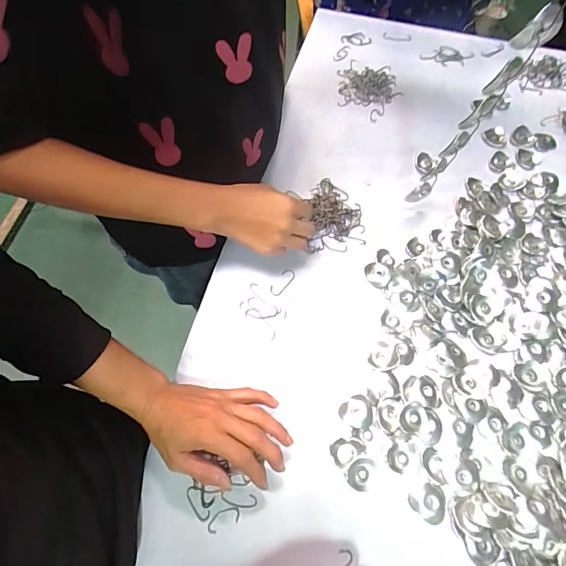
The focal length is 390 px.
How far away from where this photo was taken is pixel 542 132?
0.630 metres

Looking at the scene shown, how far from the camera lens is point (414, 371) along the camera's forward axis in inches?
17.58

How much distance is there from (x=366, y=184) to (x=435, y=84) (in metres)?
0.277

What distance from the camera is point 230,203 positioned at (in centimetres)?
40.9

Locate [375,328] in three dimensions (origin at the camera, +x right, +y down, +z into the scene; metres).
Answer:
(0.110, 0.054, 0.467)

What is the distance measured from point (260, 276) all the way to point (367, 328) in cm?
14.7

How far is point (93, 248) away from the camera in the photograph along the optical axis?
147.7cm

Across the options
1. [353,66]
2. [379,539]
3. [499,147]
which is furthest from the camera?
[353,66]

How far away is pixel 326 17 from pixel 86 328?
743 millimetres

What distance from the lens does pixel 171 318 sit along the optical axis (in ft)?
4.597

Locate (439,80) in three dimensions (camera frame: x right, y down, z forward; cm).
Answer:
(27.6, -35.7, 69.2)

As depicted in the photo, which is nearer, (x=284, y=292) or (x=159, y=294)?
(x=284, y=292)

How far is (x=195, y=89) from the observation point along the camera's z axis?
44.5 cm

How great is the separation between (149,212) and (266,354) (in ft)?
0.665

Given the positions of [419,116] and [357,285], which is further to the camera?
[419,116]

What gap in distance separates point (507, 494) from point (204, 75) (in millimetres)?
536

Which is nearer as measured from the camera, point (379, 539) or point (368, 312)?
point (379, 539)

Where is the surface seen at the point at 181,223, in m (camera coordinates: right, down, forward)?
(-0.104, -0.061, 0.403)

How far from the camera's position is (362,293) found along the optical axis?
49.2 cm

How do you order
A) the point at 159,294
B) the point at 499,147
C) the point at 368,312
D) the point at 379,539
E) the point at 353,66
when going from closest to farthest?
the point at 379,539, the point at 368,312, the point at 499,147, the point at 353,66, the point at 159,294

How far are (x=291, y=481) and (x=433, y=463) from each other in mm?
148

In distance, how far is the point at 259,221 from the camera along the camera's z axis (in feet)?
1.364

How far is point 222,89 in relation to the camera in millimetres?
446
